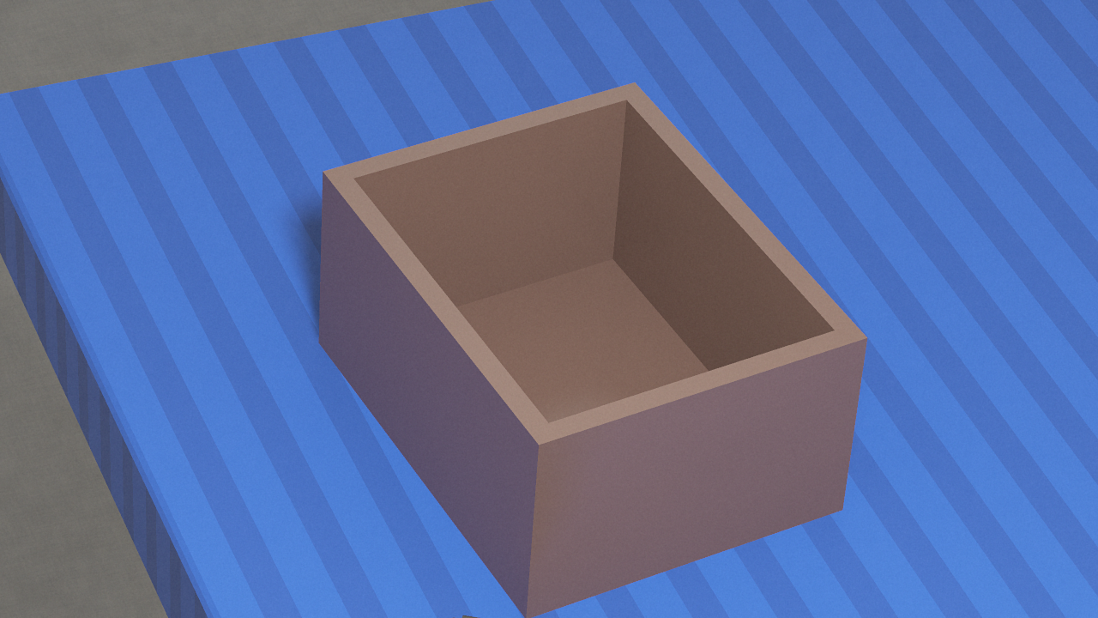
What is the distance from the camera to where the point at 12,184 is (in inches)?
35.81

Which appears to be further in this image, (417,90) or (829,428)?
(417,90)

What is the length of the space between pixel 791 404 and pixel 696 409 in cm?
2.5

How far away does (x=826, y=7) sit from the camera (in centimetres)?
98.4

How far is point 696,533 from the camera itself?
32.16 inches

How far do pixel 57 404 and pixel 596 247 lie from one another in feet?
4.014

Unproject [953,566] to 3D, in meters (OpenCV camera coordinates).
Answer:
(0.087, 0.056, 0.826)

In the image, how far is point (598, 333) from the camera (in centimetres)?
87.4

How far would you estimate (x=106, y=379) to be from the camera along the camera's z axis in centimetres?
85.7

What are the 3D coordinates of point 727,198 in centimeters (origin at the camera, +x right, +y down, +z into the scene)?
(3.9, -2.4, 84.0)

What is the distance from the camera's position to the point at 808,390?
0.806 meters

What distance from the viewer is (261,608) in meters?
0.804

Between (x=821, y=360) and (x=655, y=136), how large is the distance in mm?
81

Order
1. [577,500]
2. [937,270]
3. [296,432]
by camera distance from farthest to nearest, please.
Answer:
[937,270] > [296,432] > [577,500]

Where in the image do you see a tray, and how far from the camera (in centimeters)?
(582,324), 87.6 centimeters

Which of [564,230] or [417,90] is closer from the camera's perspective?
[564,230]

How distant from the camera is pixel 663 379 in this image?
86.3 cm

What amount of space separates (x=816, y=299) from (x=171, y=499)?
146 mm
